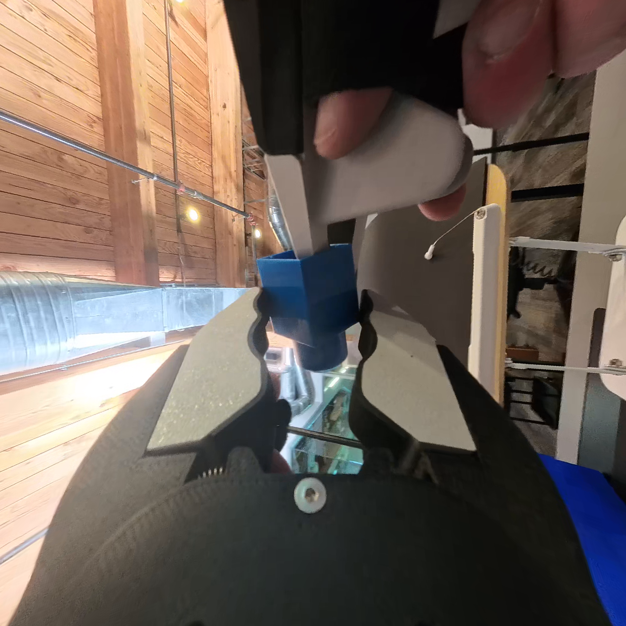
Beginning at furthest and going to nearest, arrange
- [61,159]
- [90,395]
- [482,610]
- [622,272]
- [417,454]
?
[61,159], [90,395], [622,272], [417,454], [482,610]

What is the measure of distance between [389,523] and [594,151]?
2.001 feet

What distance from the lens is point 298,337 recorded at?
0.116 metres

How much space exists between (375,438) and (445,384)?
26 millimetres

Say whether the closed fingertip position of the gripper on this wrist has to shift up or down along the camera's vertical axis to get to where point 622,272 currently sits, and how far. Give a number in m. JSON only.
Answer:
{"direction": "up", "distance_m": 0.039}

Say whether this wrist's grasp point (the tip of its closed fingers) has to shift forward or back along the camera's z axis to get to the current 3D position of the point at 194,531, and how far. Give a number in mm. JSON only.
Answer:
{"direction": "back", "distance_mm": 98}

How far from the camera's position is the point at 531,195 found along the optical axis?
1.544 m

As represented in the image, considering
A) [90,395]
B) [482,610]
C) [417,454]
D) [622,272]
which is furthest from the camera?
[90,395]

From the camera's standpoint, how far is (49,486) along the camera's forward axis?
196.1 centimetres

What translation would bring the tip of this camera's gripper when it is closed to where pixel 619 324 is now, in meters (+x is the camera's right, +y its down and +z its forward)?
(0.379, 0.025, 0.183)

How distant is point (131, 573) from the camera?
0.132ft

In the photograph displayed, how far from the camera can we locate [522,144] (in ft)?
3.927

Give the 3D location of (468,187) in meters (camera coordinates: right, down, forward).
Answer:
(0.193, -0.156, 0.326)

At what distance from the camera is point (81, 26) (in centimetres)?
202.7

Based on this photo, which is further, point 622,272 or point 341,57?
point 622,272

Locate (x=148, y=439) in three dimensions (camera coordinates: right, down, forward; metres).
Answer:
(-0.039, 0.030, 0.062)

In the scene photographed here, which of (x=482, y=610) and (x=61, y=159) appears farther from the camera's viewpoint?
(x=61, y=159)

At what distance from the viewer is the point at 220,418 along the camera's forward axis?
0.066m

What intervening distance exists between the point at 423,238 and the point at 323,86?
36.0 centimetres

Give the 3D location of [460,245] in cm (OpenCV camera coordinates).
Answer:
(18.6, -8.4, 33.1)

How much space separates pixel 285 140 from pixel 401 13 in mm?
39

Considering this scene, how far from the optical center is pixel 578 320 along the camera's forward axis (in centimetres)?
42.0

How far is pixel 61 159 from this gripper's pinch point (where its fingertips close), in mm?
2829

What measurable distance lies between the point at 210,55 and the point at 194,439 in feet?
14.966

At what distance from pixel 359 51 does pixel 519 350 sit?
2847mm

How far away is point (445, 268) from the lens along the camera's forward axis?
0.350 m

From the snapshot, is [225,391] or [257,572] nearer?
[257,572]
